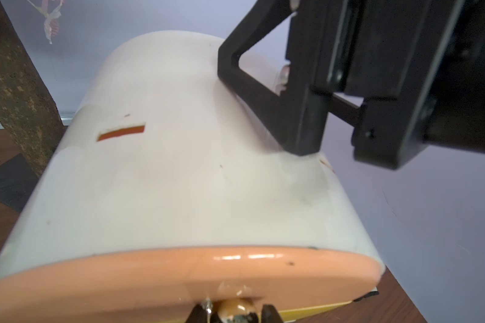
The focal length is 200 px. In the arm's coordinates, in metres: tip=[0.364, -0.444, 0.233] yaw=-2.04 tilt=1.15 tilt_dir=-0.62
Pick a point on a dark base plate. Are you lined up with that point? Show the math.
Dark base plate: at (8, 183)
Where the gripper would land if it went straight down: (231, 307)
Gap right in the picture: about -0.263 m
Gap up in the picture: about 0.169 m
Picture right, in the arm's axes = (cos(yaw), sin(yaw)) = (cos(-2.04), sin(-2.04)) = (-0.452, -0.892)
Picture up, in the arm's axes = (-sin(yaw), cos(yaw)) = (0.892, -0.452)
Move = gap right * picture right + gap up * picture up = -0.263 * (-0.452, -0.892) + 0.169 * (0.892, -0.452) = (0.270, 0.158) m
Goal = tip + move = (0.364, -0.444) + (0.270, 0.158) = (0.634, -0.286) m
Length of the move = sqrt(0.270^2 + 0.158^2) = 0.313 m
Lined up (within 0.02 m)? 0.313 >= 0.02, so no
